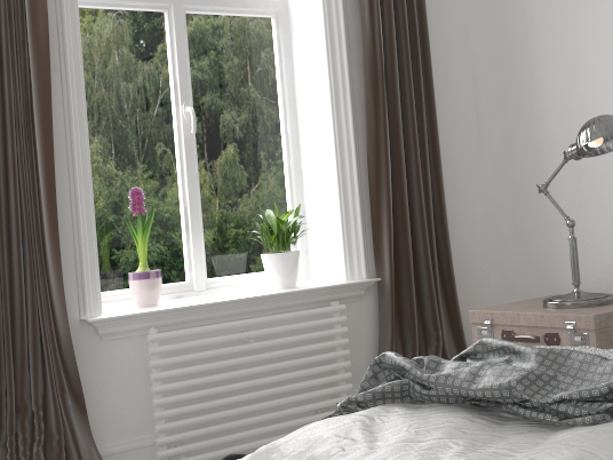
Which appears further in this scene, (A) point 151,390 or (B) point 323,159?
(B) point 323,159

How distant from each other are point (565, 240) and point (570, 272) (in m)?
0.14

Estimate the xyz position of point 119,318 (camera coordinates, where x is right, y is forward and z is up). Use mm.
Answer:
(-679, 3804, -321)

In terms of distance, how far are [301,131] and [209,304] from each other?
108cm

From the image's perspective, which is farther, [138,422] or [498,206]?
[498,206]

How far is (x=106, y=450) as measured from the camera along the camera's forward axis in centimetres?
383

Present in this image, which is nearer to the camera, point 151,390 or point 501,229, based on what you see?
point 151,390

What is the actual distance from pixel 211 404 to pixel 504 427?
198cm

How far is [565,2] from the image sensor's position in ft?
14.3

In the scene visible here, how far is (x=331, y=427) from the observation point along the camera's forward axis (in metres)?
2.23

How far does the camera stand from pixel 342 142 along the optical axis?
4484mm

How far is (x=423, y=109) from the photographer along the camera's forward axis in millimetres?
4558

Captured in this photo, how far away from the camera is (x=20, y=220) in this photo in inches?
142

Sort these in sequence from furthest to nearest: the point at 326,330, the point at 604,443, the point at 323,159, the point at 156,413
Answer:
the point at 323,159 > the point at 326,330 > the point at 156,413 > the point at 604,443

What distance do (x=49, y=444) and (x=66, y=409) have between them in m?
0.13

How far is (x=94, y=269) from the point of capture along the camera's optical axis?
3.86 m

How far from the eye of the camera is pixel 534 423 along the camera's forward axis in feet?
7.06

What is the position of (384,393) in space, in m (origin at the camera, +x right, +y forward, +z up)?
(0.19, 2.40, -0.38)

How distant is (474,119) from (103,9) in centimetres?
181

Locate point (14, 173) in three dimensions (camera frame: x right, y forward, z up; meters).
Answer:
(-1.01, 3.61, 0.20)

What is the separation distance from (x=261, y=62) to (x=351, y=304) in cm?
119

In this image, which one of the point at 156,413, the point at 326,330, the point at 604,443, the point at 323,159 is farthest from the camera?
the point at 323,159

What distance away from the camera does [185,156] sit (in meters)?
4.40
